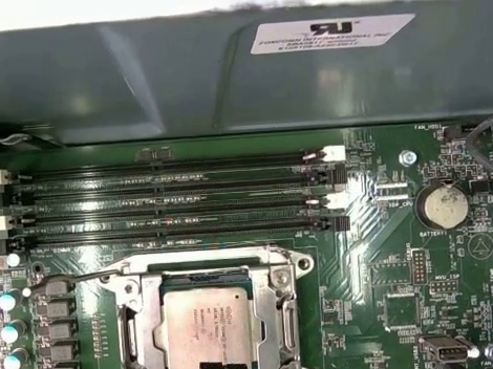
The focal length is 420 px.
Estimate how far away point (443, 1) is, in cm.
7.4
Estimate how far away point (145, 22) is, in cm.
7.7
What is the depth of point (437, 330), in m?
0.196
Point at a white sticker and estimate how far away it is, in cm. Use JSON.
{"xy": [357, 31], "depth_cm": 8.5}
